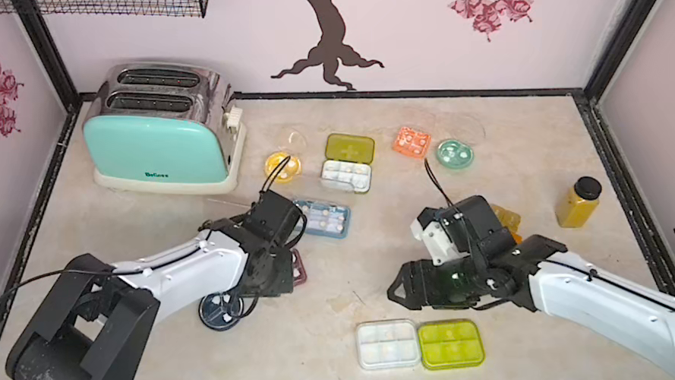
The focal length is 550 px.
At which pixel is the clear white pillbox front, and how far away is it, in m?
(381, 343), 0.872 m
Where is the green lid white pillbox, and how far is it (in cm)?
(441, 344), 86.8 cm
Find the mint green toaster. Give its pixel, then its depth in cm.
(165, 128), 97.5 cm
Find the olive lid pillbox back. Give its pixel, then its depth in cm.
(347, 165), 110.5 cm
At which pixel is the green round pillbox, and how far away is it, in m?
(452, 153), 1.127 m
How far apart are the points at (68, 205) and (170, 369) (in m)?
0.399
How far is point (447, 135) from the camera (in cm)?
115.8
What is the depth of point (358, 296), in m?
0.934
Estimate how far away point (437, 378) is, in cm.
85.1
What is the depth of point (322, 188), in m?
1.066
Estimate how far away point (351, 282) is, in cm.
95.3
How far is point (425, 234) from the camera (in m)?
0.823
